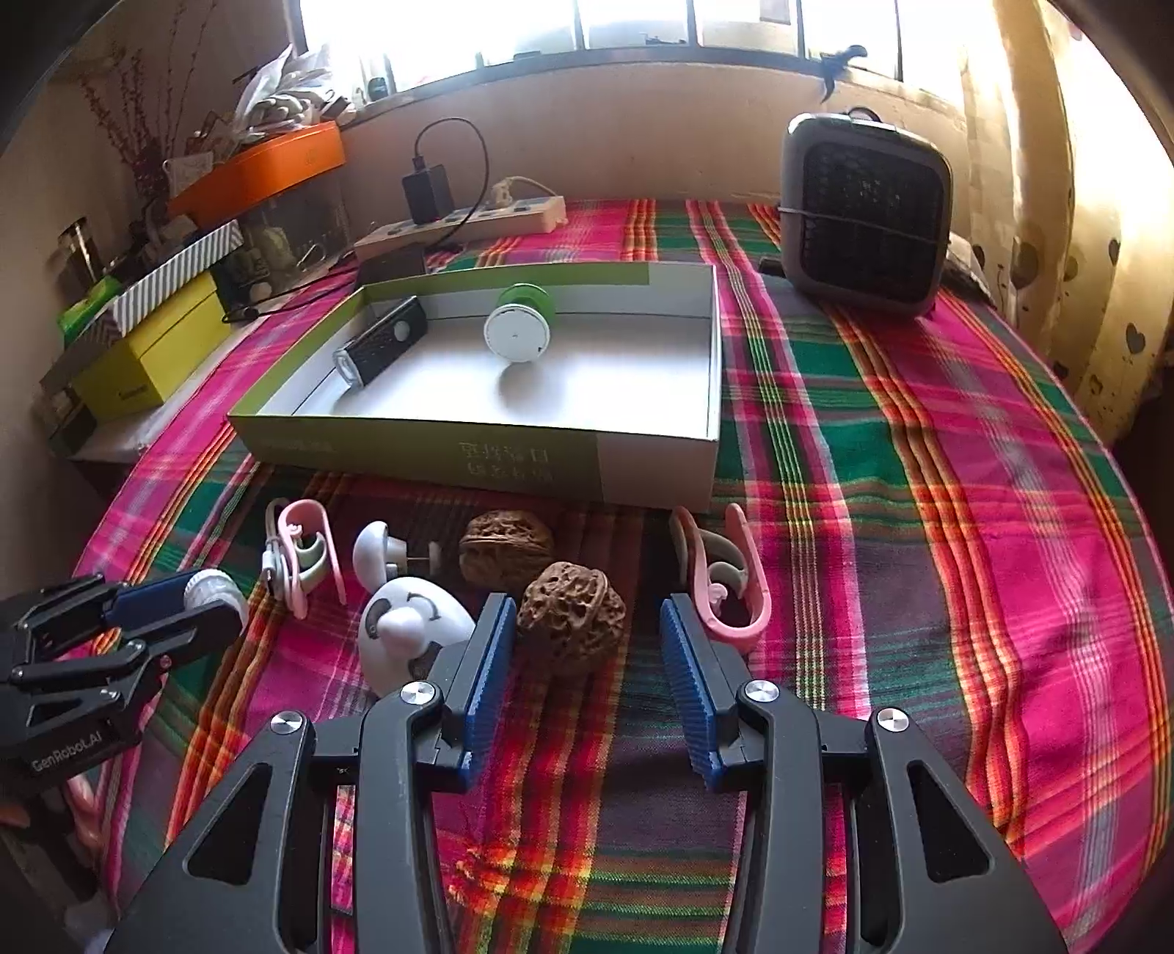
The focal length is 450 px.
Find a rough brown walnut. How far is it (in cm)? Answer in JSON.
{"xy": [572, 614], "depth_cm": 11.3}
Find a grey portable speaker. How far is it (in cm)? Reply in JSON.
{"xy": [866, 207], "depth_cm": 19.4}
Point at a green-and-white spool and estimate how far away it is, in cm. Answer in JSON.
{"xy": [519, 323], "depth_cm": 21.5}
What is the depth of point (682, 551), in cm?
13.3
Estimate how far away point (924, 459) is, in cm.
16.0
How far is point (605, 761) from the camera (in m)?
0.10
